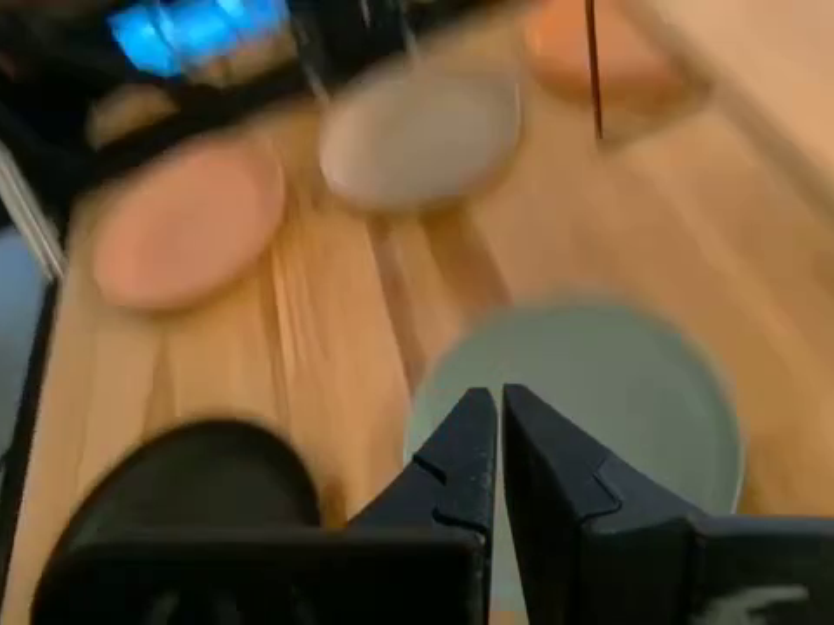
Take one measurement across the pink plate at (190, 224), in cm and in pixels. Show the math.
Real size ≈ 20.0 cm
Edges: (93, 275), (283, 172)
Apparent size = √((283 − 93)² + (275 − 172)²) = 216 px
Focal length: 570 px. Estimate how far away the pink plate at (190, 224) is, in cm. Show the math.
Depth = focal length × real size / apparent size = 570 × 20.0 / 216 = 52.8 cm
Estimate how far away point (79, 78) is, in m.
0.690
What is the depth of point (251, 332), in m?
0.453
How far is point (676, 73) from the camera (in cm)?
46.2
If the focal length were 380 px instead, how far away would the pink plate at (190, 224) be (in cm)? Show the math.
Depth = focal length × real size / apparent size = 380 × 20.0 / 216 = 35.2 cm
